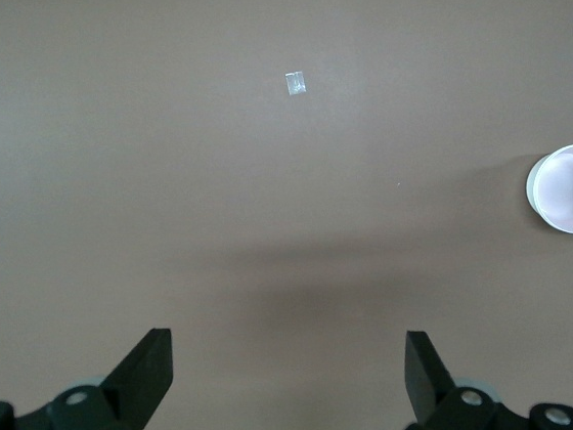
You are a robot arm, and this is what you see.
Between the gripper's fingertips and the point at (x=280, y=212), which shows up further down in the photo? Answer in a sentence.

In the photo, the gripper's fingertips appear further down.

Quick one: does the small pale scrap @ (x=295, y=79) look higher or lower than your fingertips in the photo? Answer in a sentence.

The small pale scrap @ (x=295, y=79) is higher in the photo.

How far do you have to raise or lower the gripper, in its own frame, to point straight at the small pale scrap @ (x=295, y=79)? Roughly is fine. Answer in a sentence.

Go 18 cm up.

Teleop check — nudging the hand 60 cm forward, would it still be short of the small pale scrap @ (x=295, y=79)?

no

